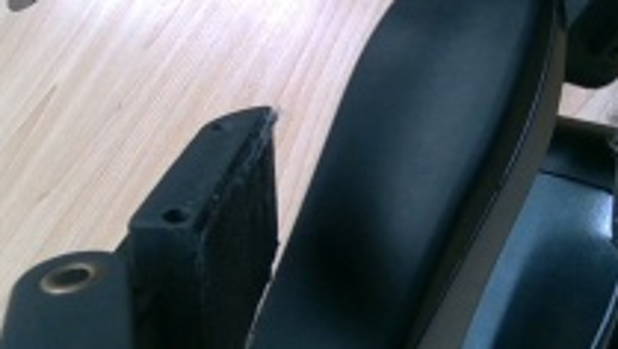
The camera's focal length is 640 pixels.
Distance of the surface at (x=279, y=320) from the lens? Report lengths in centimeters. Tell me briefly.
The camera is separated from the surface at (x=279, y=320) by 9.0 cm.
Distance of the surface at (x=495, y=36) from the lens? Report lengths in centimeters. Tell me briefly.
The camera is separated from the surface at (x=495, y=36) by 10.7 cm.
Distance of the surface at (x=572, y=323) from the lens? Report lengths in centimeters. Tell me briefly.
The camera is separated from the surface at (x=572, y=323) by 16.2 cm.
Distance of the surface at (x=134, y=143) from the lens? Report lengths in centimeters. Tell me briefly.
The camera is separated from the surface at (x=134, y=143) by 31.1 cm.
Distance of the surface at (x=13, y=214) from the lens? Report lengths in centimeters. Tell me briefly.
The camera is separated from the surface at (x=13, y=214) by 33.4 cm.
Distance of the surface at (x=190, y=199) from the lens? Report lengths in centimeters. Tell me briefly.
The camera is separated from the surface at (x=190, y=199) by 7.8 cm.
